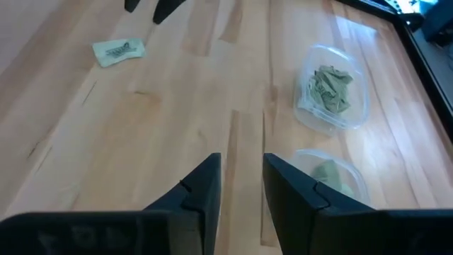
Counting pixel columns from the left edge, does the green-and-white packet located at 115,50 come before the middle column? yes
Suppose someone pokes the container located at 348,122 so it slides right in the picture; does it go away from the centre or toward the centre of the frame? away from the centre
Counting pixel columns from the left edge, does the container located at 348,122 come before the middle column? no
